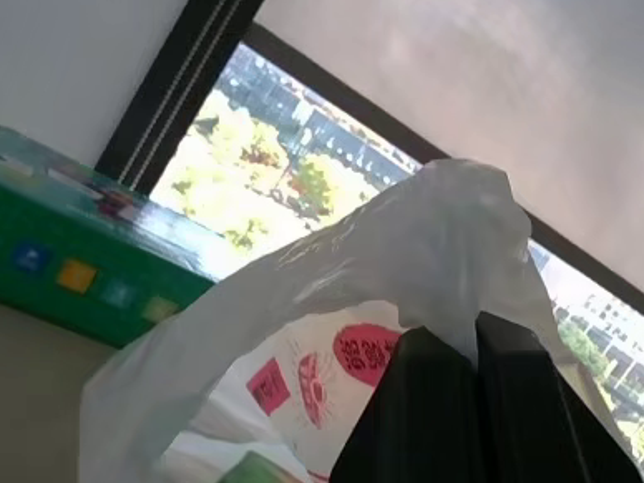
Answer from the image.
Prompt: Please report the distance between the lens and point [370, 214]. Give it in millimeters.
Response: 113 mm

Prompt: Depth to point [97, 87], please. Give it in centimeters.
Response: 72.3 cm

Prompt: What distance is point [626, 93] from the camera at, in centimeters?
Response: 84.7 cm

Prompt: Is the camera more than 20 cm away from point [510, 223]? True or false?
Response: False

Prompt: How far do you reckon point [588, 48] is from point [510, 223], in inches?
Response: 32.3 in

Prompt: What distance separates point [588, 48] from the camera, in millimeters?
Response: 823 mm

